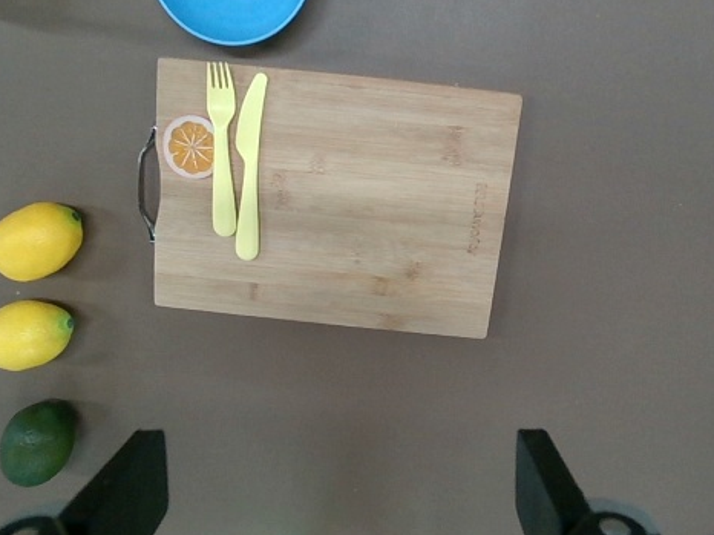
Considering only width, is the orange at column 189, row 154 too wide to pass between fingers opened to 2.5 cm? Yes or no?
Yes.
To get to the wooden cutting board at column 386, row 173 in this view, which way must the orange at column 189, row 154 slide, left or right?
Right.
